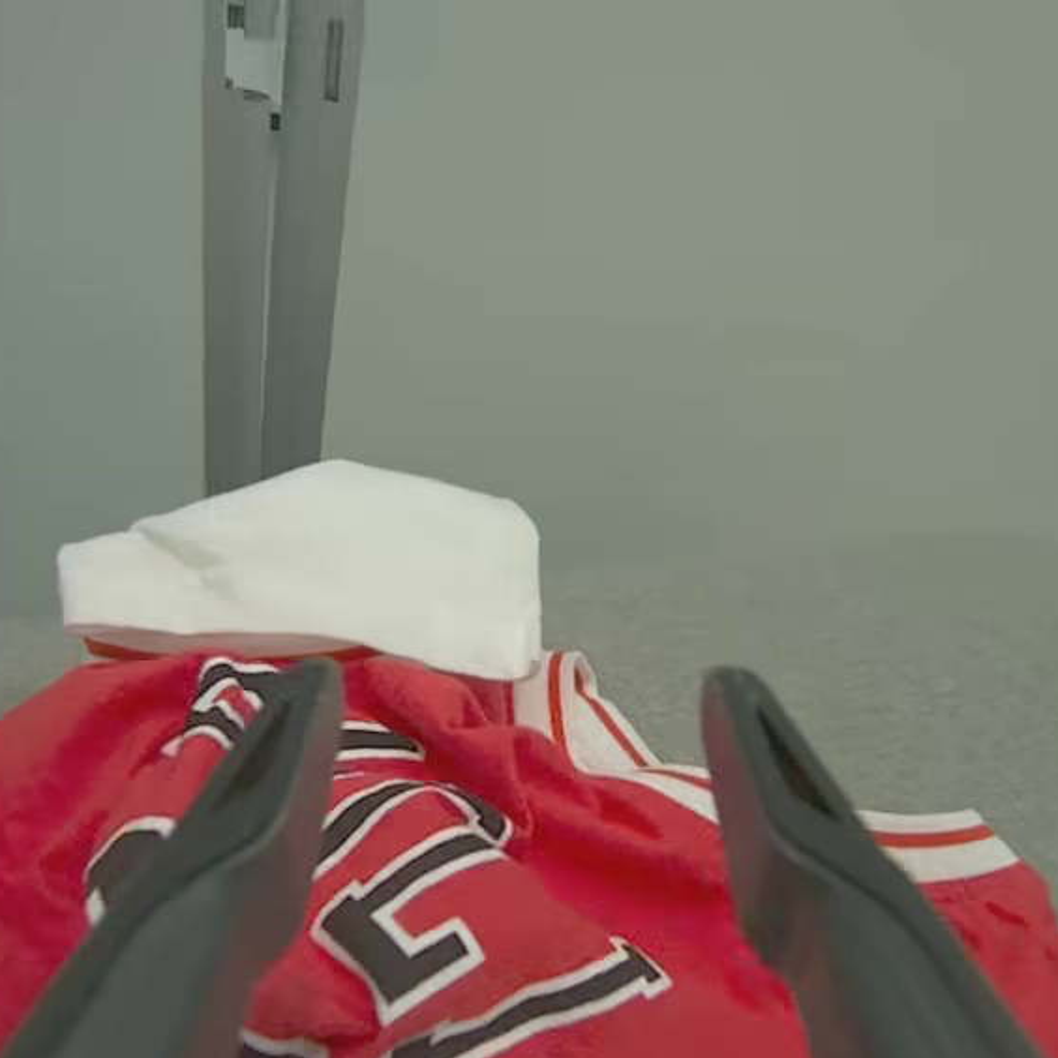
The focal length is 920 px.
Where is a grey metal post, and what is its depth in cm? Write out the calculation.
Pixel: (278, 242)
Opposite edges: (201, 247), (340, 247)
Size in pixels = 340 - 201 = 139 px
Actual size: about 7.6 cm
Depth = focal length * actual size / size in pixels = 920 * 7.6 / 139 = 50.3 cm
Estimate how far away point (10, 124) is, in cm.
41.3
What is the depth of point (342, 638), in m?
0.213
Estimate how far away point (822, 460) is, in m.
0.755
